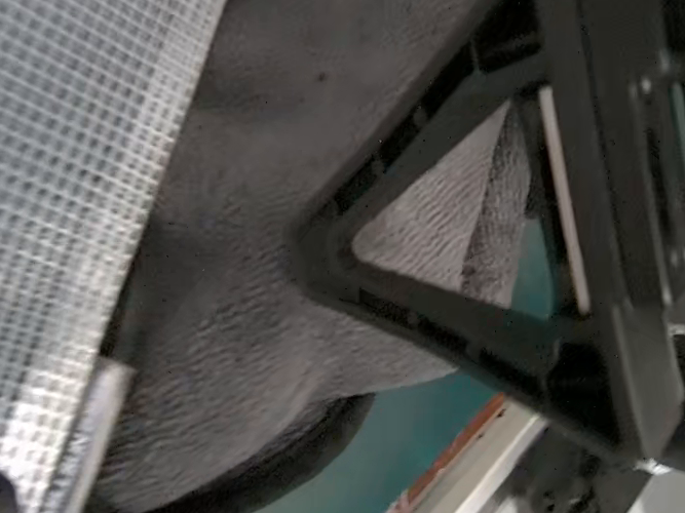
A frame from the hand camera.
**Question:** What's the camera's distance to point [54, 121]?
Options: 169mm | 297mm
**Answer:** 169mm

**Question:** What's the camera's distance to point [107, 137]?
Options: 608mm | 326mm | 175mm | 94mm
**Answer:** 175mm

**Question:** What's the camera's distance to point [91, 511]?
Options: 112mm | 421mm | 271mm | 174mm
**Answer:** 174mm

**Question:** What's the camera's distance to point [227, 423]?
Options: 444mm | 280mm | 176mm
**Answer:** 176mm

